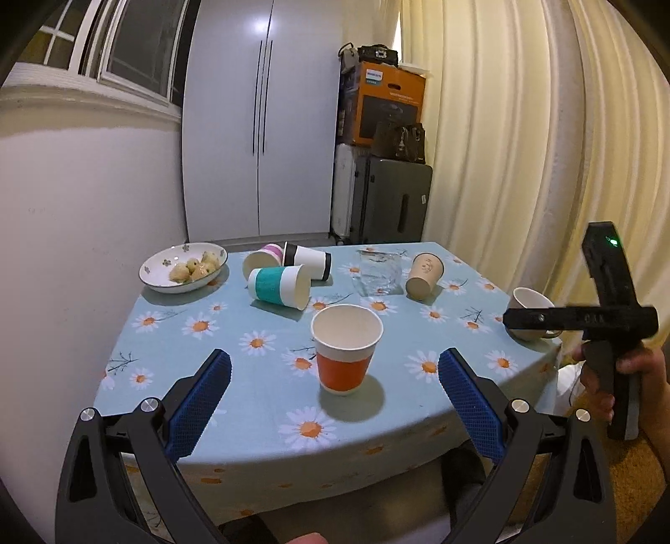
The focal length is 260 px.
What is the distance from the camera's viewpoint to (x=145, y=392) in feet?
0.783

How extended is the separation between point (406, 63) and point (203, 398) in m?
1.736

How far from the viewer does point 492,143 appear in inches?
35.23

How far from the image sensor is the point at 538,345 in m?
0.365

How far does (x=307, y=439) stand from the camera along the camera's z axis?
0.758 ft

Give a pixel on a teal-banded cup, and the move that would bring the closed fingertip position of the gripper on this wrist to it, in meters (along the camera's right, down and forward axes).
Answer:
[279, 287], offset (-0.088, -0.024, 0.266)

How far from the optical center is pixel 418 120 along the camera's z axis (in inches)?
51.75

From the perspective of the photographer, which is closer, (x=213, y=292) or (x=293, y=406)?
(x=293, y=406)

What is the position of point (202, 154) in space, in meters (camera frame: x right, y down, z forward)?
(-0.827, -0.780, 1.305)

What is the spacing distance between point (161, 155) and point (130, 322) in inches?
44.14

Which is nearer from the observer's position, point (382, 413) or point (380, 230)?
point (382, 413)

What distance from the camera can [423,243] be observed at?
751 millimetres

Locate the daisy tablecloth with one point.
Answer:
[235,377]

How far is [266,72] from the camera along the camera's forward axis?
1.161 meters

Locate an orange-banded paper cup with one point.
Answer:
(346, 347)

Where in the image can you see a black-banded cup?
(308, 260)

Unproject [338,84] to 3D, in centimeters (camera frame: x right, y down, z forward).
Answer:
(1.3, -127.1, 132.5)

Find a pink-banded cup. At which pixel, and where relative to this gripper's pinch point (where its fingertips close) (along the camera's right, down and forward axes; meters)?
[262,259], offset (-0.133, -0.073, 0.320)

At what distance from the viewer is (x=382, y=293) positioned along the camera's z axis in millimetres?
495

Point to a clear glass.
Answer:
[378,272]

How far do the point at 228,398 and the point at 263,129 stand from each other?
61.66 inches

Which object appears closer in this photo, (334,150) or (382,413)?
(382,413)

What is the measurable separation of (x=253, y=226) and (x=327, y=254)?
130.9 cm
